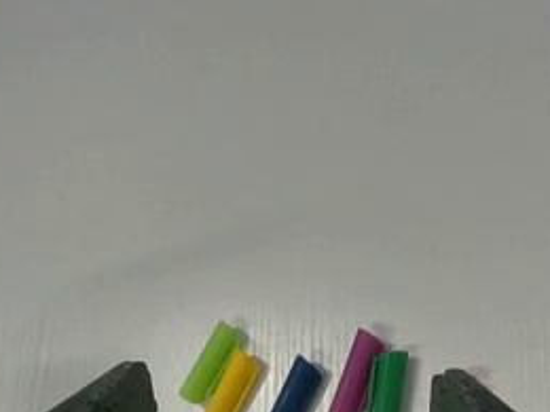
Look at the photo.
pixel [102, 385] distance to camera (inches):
5.1
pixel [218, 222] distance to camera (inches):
17.6
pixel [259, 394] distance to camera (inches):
15.3
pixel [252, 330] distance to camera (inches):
16.0
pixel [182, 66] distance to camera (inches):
20.2
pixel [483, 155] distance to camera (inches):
15.0
